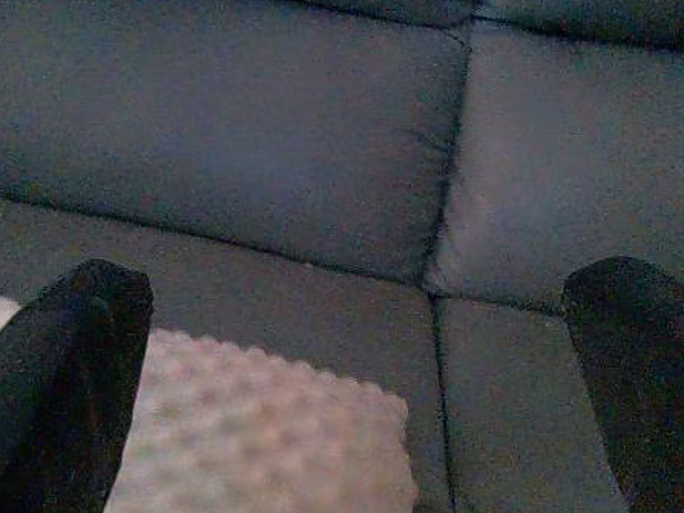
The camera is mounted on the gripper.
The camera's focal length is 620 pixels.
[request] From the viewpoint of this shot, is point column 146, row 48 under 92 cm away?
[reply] yep
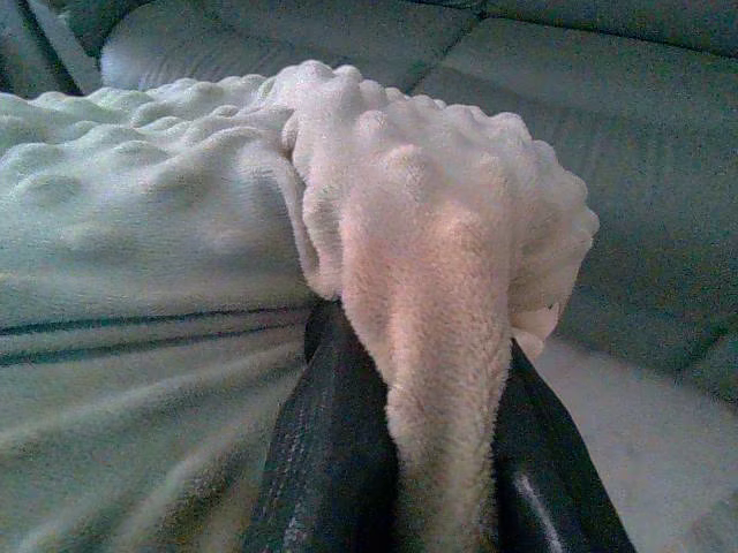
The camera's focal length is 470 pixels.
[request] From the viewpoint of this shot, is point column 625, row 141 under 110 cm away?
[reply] yep
